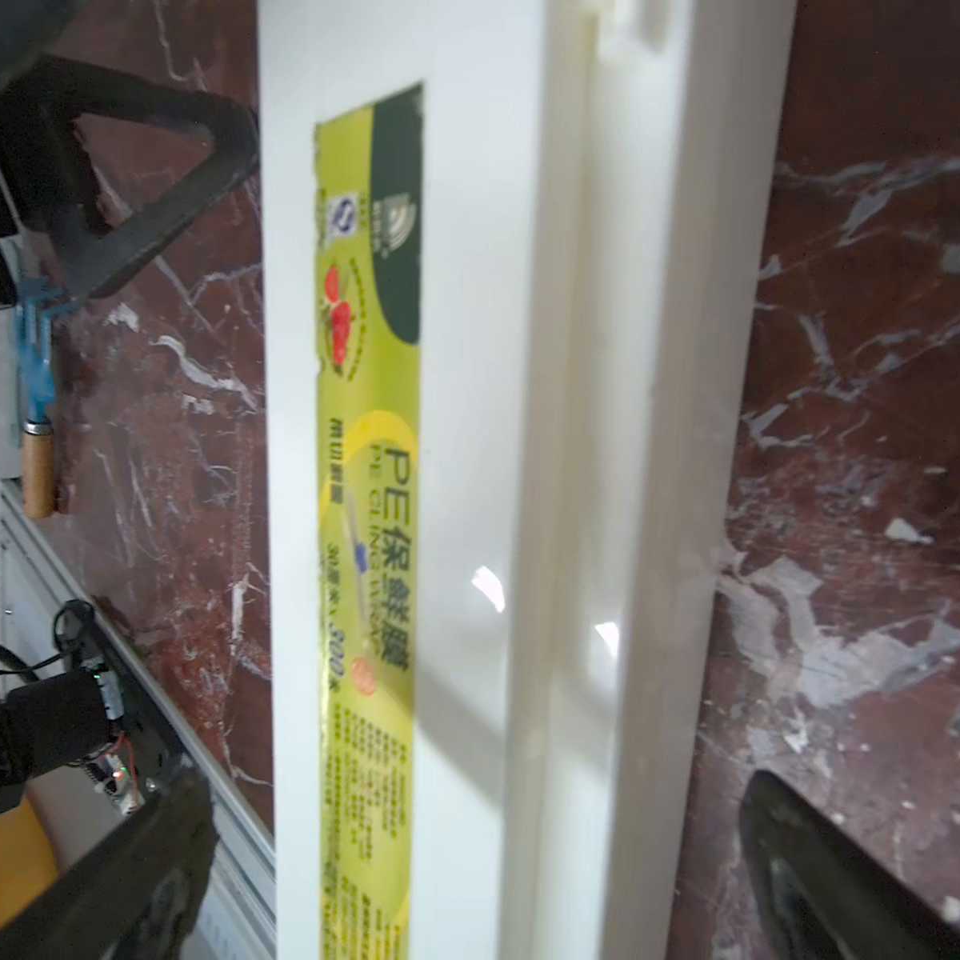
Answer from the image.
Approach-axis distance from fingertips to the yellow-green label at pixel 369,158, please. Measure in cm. 4.9cm
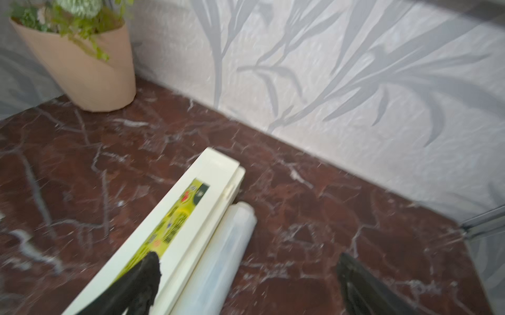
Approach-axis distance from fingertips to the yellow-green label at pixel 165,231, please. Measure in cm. 11.1cm
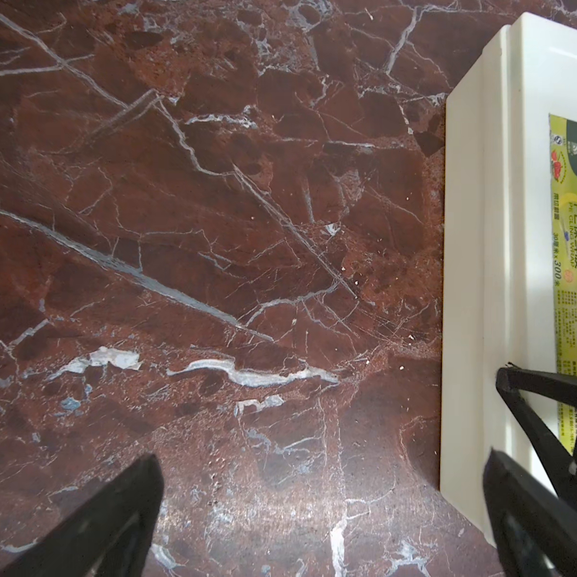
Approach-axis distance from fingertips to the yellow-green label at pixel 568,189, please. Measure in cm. 16.2cm
